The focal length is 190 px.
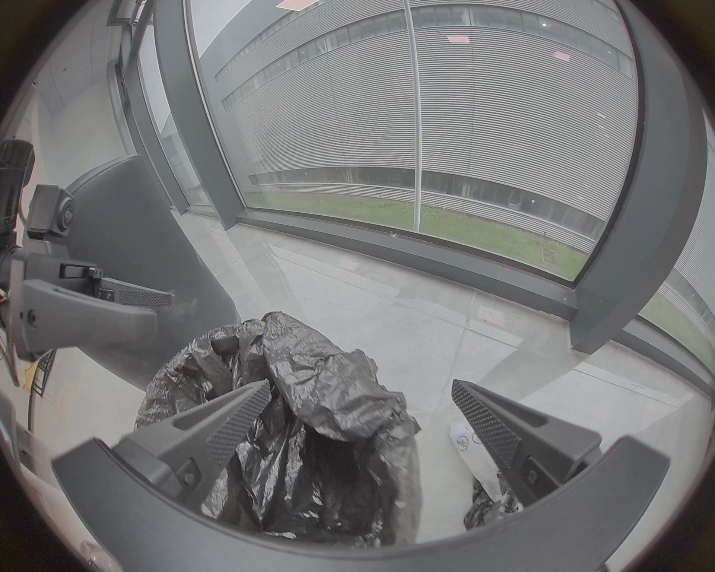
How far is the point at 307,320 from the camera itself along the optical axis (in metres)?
0.456

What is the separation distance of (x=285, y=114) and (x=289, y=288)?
1.802 feet

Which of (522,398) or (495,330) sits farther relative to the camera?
(495,330)

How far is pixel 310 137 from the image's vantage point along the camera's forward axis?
1.589 feet

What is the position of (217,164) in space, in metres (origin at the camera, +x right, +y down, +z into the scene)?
(-0.690, -0.603, 0.721)

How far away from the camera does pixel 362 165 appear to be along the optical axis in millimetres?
471

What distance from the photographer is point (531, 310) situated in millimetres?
364

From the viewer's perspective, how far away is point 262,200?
828 millimetres

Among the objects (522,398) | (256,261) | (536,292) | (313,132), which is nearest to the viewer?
(522,398)

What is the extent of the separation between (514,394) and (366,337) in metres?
0.309

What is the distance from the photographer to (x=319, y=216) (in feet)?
2.276

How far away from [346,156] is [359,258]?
295 mm

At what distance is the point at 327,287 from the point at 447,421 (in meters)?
0.402

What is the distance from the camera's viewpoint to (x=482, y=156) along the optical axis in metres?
0.309

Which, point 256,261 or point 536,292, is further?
point 256,261

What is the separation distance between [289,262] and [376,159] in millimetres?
402

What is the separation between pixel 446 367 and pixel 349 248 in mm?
432

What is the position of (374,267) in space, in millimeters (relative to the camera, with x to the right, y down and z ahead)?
(46, -54, 535)

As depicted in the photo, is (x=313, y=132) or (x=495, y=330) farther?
(x=313, y=132)

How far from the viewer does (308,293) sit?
19.81 inches

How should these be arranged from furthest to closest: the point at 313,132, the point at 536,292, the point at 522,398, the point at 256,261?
the point at 256,261 → the point at 313,132 → the point at 536,292 → the point at 522,398

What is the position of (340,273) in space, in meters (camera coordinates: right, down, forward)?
(-0.047, -0.039, 0.541)

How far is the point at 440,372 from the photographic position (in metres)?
0.320
